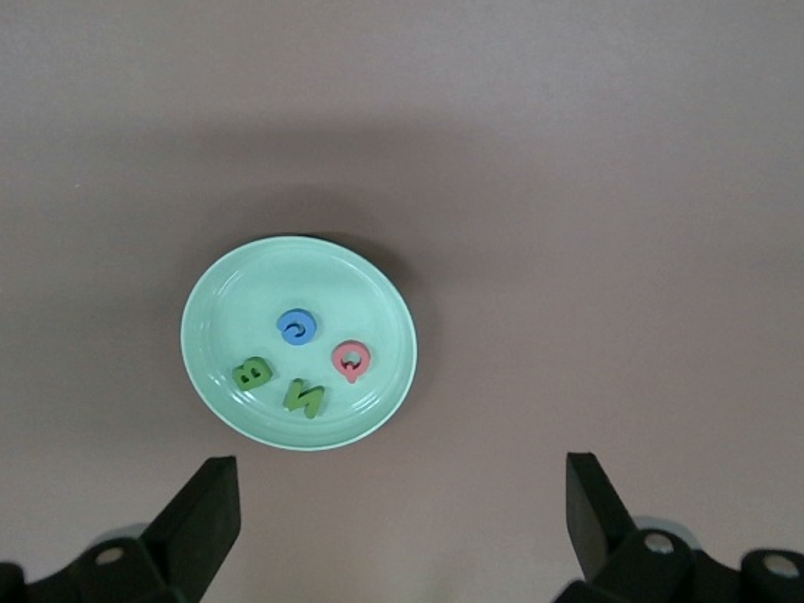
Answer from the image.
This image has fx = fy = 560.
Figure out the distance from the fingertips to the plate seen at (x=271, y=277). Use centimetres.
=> 33.5cm
